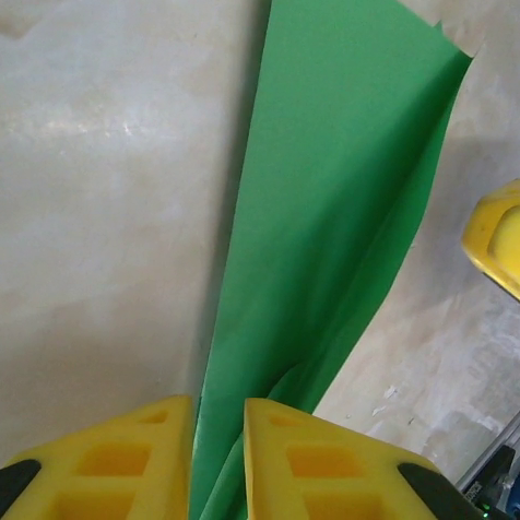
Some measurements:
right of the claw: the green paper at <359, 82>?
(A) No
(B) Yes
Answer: B
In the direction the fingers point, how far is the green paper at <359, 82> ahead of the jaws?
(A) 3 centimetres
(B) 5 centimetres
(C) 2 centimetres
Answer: B
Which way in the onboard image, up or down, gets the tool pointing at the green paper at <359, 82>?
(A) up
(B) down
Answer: A
